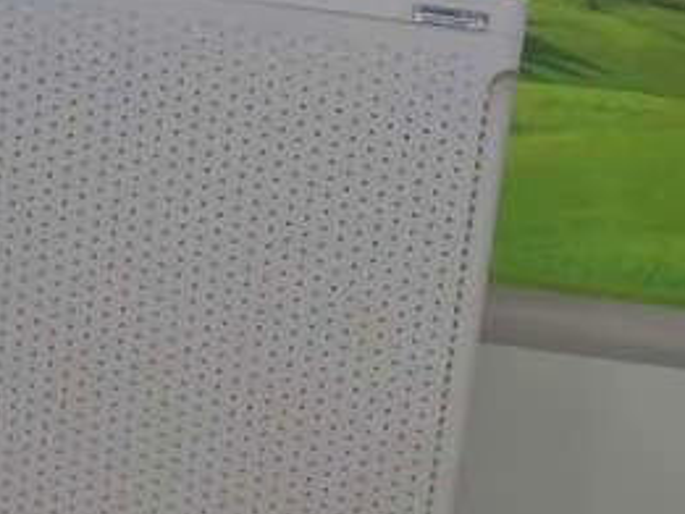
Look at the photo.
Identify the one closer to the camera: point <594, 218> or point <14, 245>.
point <14, 245>
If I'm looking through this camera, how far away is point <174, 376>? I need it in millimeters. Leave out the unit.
1026
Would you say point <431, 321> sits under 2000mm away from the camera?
yes
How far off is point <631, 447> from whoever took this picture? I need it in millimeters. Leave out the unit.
1459
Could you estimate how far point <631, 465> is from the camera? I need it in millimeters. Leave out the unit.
1459
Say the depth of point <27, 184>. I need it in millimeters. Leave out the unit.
1037
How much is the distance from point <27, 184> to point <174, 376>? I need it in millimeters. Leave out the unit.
233
